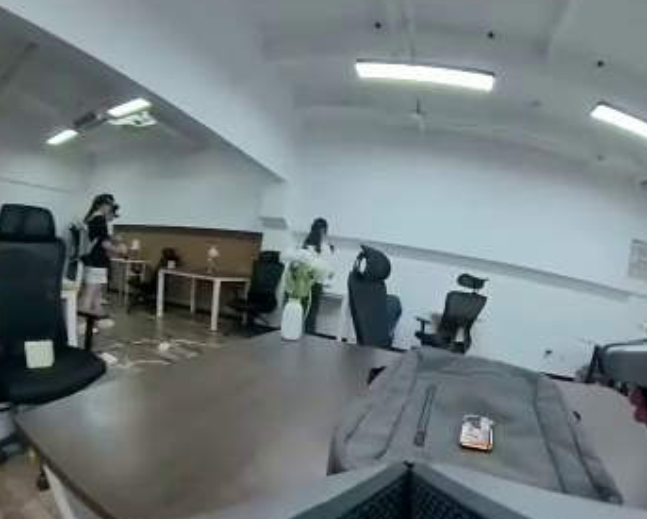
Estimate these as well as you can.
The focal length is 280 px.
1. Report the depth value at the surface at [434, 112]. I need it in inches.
124 in.
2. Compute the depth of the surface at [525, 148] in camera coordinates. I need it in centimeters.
303 cm.
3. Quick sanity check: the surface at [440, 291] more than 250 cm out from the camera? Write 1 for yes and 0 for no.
1
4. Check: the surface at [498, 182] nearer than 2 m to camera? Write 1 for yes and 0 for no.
0
